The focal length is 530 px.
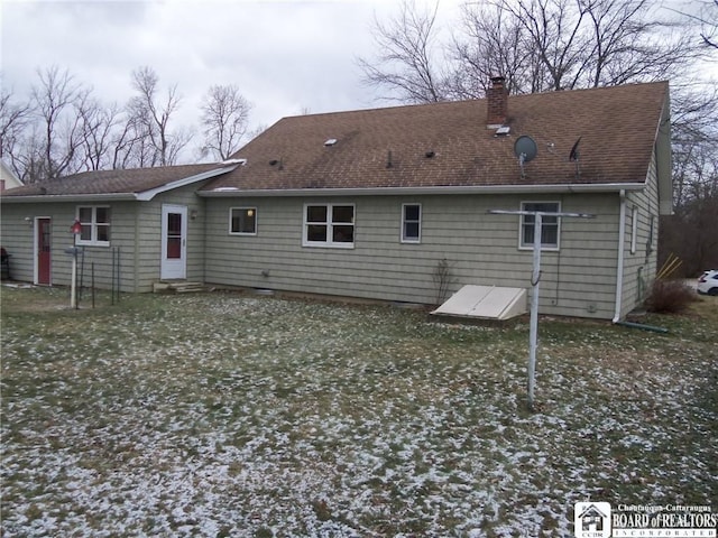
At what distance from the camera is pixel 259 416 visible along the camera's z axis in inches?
200

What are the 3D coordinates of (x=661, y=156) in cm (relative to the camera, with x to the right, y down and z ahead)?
(790, -295, 1379)

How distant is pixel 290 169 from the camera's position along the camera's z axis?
47.5 ft

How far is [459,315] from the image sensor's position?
1004 cm

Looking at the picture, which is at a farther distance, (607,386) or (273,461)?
(607,386)

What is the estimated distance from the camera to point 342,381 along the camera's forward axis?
6230mm

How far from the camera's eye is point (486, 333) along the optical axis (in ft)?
30.4

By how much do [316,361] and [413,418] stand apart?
7.66ft

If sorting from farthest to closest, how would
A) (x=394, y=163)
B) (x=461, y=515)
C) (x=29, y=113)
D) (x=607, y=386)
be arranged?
(x=29, y=113)
(x=394, y=163)
(x=607, y=386)
(x=461, y=515)

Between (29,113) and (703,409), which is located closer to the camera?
(703,409)

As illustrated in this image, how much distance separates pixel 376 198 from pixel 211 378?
7302mm

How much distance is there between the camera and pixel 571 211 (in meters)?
10.6

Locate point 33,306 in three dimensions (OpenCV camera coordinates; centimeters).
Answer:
(-681, 79, 1103)

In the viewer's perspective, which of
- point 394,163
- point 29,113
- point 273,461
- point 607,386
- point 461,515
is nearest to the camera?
point 461,515

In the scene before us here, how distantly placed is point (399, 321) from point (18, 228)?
12.5 metres

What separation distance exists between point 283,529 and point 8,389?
4152 millimetres

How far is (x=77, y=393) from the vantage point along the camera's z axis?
18.6ft

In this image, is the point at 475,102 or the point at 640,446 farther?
the point at 475,102

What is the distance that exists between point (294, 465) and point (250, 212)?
36.4 feet

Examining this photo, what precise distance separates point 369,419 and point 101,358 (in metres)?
4.10

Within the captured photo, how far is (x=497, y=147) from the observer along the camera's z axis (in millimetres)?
12344

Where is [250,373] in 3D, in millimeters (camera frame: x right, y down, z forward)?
(-1332, 1291, 6496)

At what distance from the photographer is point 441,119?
14.8 m
